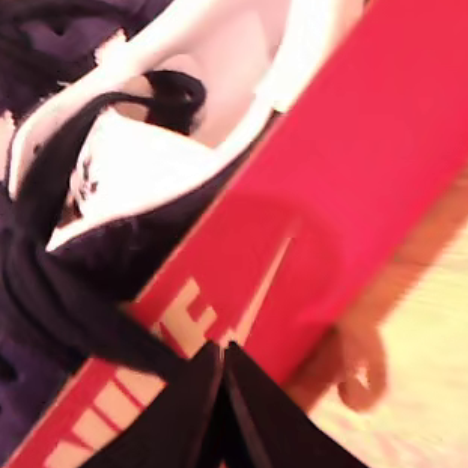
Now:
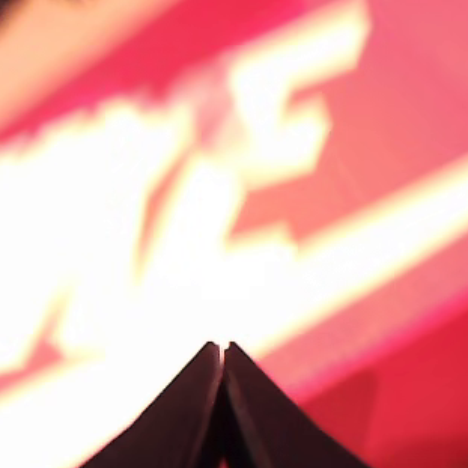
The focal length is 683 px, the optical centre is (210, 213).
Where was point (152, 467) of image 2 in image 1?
on the gripper
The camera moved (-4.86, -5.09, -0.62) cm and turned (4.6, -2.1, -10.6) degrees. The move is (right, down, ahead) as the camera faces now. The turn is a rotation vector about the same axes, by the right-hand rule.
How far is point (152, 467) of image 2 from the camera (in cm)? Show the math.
In image 1: it moves with the camera, so can't triangulate
Depth by eye ≈ 8.5 cm
